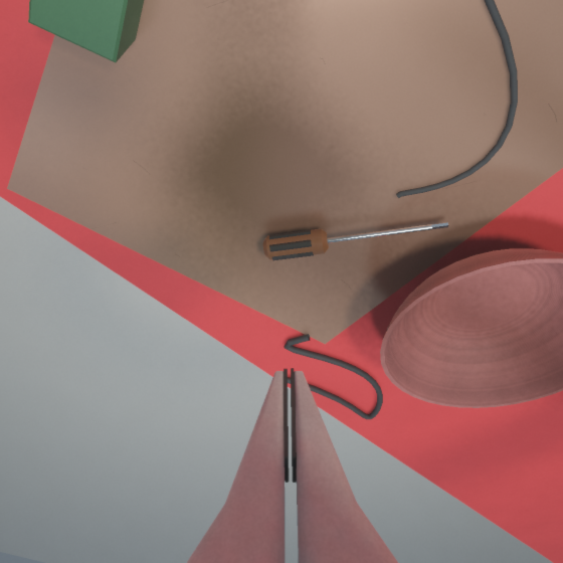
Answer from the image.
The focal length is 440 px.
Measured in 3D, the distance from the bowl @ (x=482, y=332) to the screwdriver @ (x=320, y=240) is 0.17 m.
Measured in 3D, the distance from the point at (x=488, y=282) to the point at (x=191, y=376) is 1.46 m.
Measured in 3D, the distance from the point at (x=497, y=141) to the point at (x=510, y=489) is 0.53 m.
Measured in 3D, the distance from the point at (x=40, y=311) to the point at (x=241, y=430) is 0.98 m.
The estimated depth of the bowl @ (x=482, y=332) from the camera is 0.35 m.
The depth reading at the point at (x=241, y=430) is 1.94 m.
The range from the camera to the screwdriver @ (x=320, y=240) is 0.28 m.
